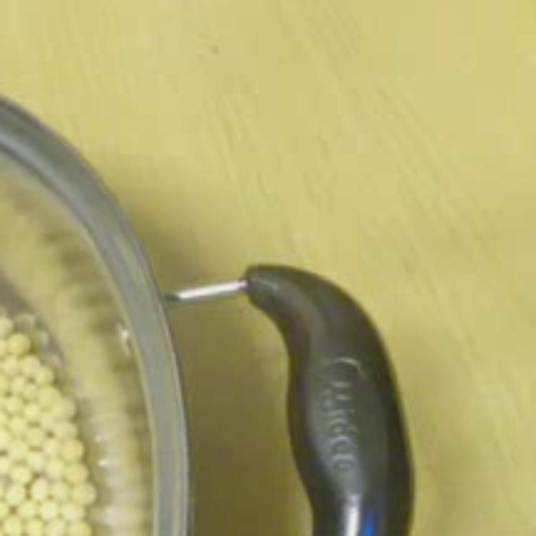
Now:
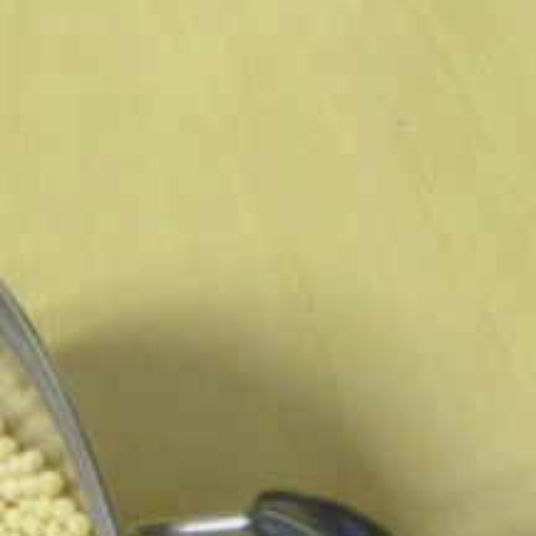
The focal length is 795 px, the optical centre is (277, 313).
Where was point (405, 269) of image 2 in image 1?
[215, 211]
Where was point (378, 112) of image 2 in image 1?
[201, 54]
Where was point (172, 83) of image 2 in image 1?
out of view
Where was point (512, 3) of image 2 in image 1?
out of view
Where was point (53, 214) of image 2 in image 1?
out of view
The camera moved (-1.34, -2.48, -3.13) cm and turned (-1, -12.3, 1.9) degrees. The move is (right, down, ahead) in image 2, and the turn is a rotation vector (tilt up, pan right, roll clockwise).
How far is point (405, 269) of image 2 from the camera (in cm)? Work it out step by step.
Match in image 1: (215, 211)
Lens distortion: too large to triangulate
Depth by eye ≈ 29.3 cm
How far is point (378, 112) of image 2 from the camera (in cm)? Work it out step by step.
Match in image 1: (201, 54)
Lens distortion: too large to triangulate
Depth by eye ≈ 33.6 cm
